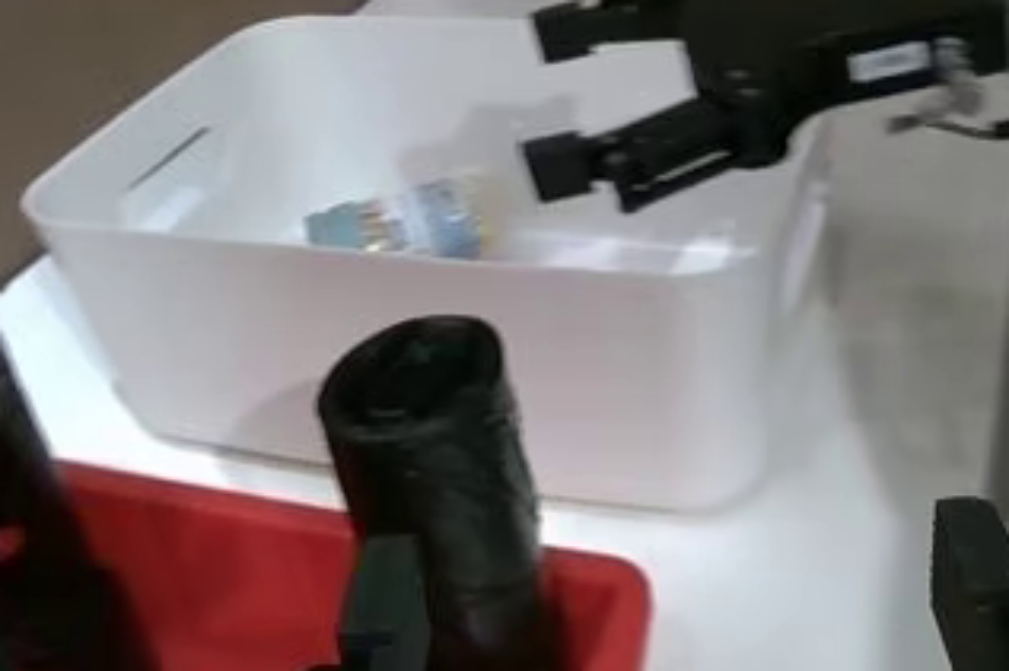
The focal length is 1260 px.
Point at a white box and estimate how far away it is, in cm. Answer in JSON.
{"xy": [638, 322], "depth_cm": 41.2}
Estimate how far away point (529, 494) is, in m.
0.31
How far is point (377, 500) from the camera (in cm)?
28.0
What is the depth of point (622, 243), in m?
0.63
